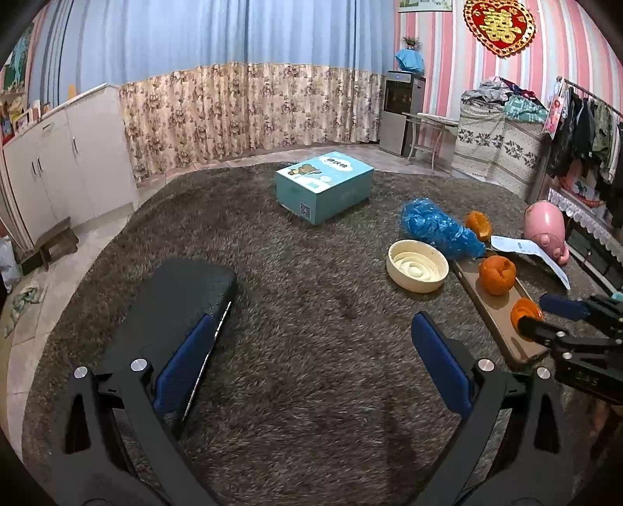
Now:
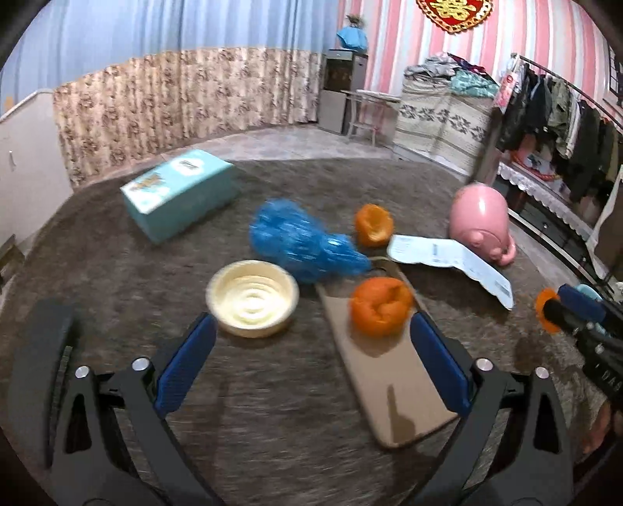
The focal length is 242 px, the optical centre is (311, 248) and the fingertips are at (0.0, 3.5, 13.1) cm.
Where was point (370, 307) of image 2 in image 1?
[496, 271]
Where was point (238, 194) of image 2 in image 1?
[370, 194]
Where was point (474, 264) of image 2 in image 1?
[545, 257]
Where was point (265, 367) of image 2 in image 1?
[432, 312]
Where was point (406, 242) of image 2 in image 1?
[500, 240]
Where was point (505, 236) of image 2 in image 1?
[562, 243]
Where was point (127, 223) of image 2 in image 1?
[270, 204]
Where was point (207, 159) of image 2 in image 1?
[350, 160]
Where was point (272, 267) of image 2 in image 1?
[426, 245]
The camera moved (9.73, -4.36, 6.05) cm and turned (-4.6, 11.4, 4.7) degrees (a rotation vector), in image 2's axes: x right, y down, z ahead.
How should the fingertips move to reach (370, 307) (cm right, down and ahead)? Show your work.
In image 1: (496, 271)
Lens distortion: significant, but it mostly cancels in the depth
Without the rotation = (496, 271) rotated by (4.6, -11.4, -4.7) degrees = (429, 238)
Disparity in y = 238 − 307 = -69 px
Pixels from centre = 238 − 248 = -10 px
Depth = (focal length × move down − pixels from centre × move ahead) ÷ disparity = (242 × (-4.36) − (-10) × 6.05) ÷ (-69) = (-1055.12 − (-60.5)) ÷ (-69) = -994.62 ÷ (-69) = 14.4 cm
Right of the camera ≈ 3.7 cm
Down from the camera ≈ 3.7 cm
From the fingertips = (right, down, depth) − fingertips = (3.7, 3.7, 14.4) − (0.0, 3.5, 13.1) = (3.7, 0.2, 1.3) cm
If I closed now, would that point be between the fingertips? maybe
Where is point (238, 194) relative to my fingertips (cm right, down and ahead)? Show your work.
In image 1: (370, 194)
Lens distortion: too large to triangulate
Estimated depth ≈ 27.0 cm
Right of the camera ≈ -8.6 cm
Down from the camera ≈ -6.3 cm
From the fingertips = (right, down, depth) − fingertips = (-8.6, -6.3, 27.0) − (0.0, 3.5, 13.1) = (-8.6, -9.8, 13.9) cm
If I closed now, would that point be between the fingertips? no
